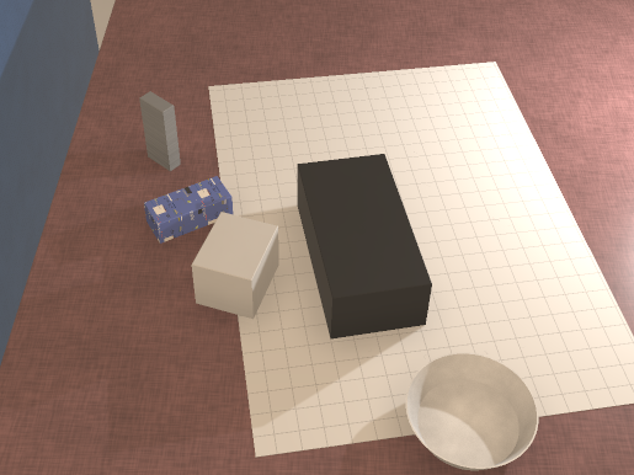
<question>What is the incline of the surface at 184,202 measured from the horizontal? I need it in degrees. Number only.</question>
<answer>0</answer>
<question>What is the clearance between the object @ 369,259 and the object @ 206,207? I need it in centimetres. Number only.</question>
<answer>8</answer>
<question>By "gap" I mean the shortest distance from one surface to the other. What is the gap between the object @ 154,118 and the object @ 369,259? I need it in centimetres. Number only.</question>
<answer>16</answer>
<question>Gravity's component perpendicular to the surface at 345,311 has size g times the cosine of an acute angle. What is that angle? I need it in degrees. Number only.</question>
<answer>90</answer>
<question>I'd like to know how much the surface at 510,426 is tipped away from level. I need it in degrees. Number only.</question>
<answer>0</answer>
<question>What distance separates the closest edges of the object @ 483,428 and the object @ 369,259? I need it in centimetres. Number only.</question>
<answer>6</answer>
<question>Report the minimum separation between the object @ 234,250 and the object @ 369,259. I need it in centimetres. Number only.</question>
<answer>4</answer>
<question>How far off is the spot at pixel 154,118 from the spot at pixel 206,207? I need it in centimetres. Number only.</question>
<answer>13</answer>
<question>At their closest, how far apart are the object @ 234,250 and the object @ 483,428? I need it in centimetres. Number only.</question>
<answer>18</answer>
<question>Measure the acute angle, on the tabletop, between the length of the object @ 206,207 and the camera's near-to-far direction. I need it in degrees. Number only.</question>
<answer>59</answer>
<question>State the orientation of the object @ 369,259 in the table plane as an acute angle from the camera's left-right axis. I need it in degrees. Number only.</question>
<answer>79</answer>
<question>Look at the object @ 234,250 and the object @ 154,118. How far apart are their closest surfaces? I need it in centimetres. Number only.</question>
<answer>15</answer>
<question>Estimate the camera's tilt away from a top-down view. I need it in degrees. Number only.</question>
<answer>42</answer>
